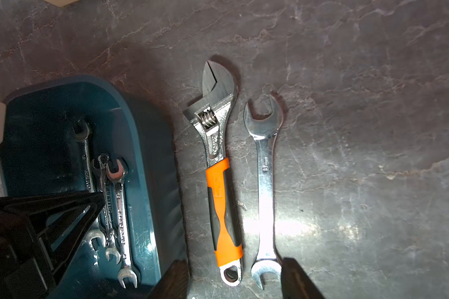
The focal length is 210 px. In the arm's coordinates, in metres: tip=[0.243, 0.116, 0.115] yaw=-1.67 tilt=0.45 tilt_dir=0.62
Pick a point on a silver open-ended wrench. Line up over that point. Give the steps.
Silver open-ended wrench: pixel (266, 191)
Spot straight below the gripper: (266, 199)
Offset right in the image ≈ 0.000 m
Offset up in the image ≈ 0.008 m
Image right, in the arm's axes = (cos(yaw), sin(yaw)) = (cos(-1.67), sin(-1.67)) = (-0.099, -0.995)
Image up, in the arm's axes = (-sin(yaw), cos(yaw)) = (0.995, -0.099)
Move = offset right × image right + offset up × image up = 0.000 × (-0.099, -0.995) + 0.008 × (0.995, -0.099) = (0.008, -0.001) m
New position = tip + move = (0.243, 0.116) + (0.008, -0.001) = (0.251, 0.115) m
Distance to move = √(0.008² + (-0.001)²) = 0.008 m
Lined up before the move (within 0.02 m)? 0.008 < 0.02, so yes
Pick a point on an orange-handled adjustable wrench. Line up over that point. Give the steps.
Orange-handled adjustable wrench: pixel (220, 197)
Spot straight below the gripper: (266, 199)
Offset right in the image ≈ -0.040 m
Offset up in the image ≈ 0.001 m
Image right, in the arm's axes = (cos(yaw), sin(yaw)) = (cos(-1.67), sin(-1.67)) = (-0.099, -0.995)
Image up, in the arm's axes = (-sin(yaw), cos(yaw)) = (0.995, -0.099)
Move = offset right × image right + offset up × image up = -0.040 × (-0.099, -0.995) + 0.001 × (0.995, -0.099) = (0.005, 0.040) m
New position = tip + move = (0.243, 0.116) + (0.005, 0.040) = (0.248, 0.156) m
Distance to move = √(0.005² + 0.040²) = 0.040 m
Lined up before the move (within 0.02 m)? 0.040 ≥ 0.02, so no
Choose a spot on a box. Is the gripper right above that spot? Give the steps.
Box: pixel (145, 152)
Spot straight below the gripper: (266, 199)
Offset right in the image ≈ -0.083 m
Offset up in the image ≈ 0.044 m
Image right, in the arm's axes = (cos(yaw), sin(yaw)) = (cos(-1.67), sin(-1.67)) = (-0.099, -0.995)
Image up, in the arm's axes = (-sin(yaw), cos(yaw)) = (0.995, -0.099)
Move = offset right × image right + offset up × image up = -0.083 × (-0.099, -0.995) + 0.044 × (0.995, -0.099) = (0.052, 0.078) m
New position = tip + move = (0.243, 0.116) + (0.052, 0.078) = (0.295, 0.194) m
Distance to move = √(0.052² + 0.078²) = 0.094 m
Lined up (within 0.02 m)? 0.094 ≥ 0.02, so no
